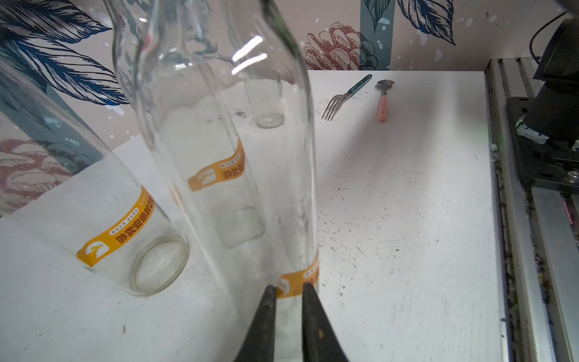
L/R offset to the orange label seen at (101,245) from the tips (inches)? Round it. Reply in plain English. The sideways correction needed to align the end effector with the orange label seen at (101,245) is 6 inches to the left.
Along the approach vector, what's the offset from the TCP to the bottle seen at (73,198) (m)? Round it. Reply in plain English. The bottle seen at (73,198) lies ahead of the gripper tips, along the gripper axis, by 0.06 metres.
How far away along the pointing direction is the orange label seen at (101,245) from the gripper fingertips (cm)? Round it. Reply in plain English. The along-axis distance from the fingertips to the orange label seen at (101,245) works out to 6 centimetres.
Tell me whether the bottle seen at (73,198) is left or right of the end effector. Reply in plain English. To reach the bottle seen at (73,198), the hand has to go left.
